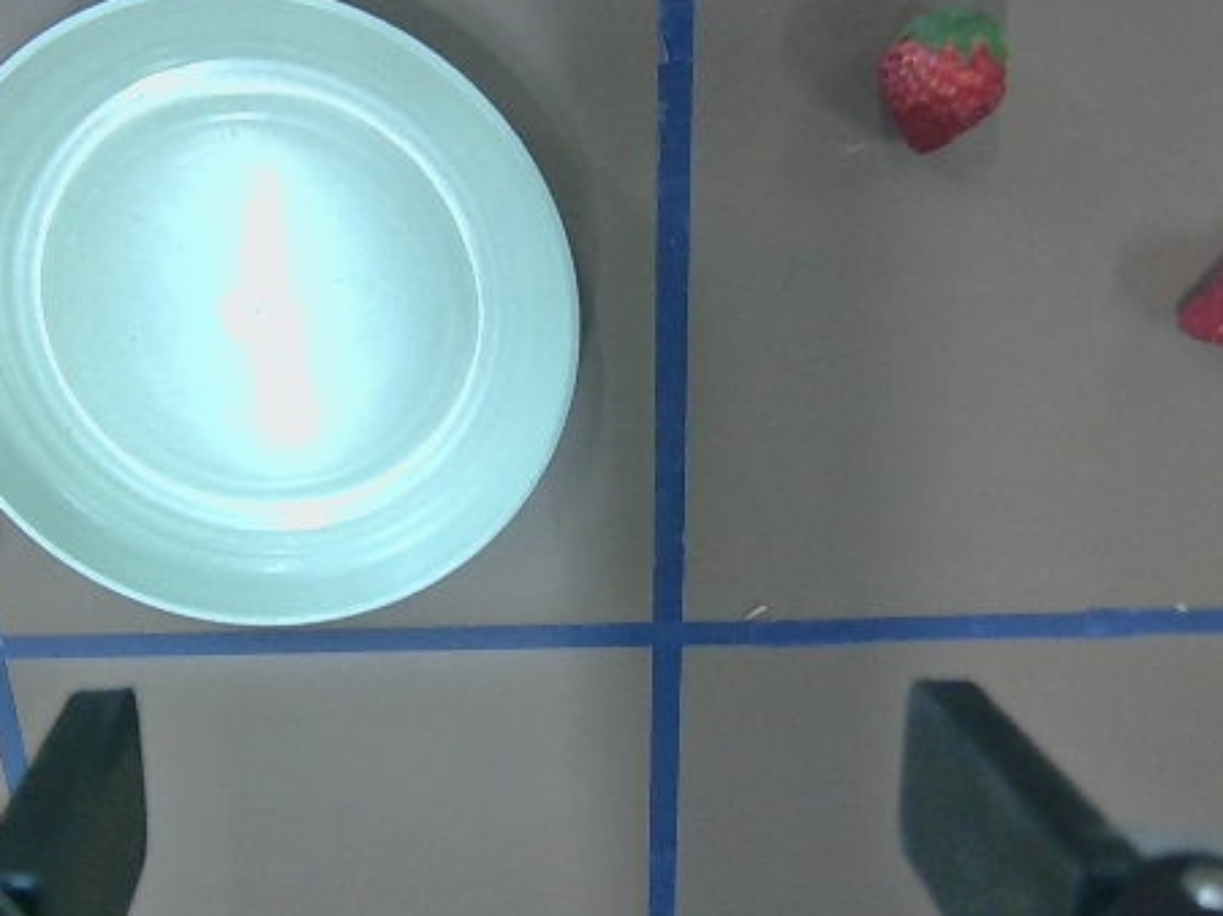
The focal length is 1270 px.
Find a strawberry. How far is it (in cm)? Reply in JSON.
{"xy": [941, 72], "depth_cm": 32.9}
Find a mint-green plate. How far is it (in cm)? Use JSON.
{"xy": [248, 289], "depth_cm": 38.4}
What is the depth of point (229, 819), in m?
0.474
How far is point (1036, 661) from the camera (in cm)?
42.6
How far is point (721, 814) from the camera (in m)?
0.459
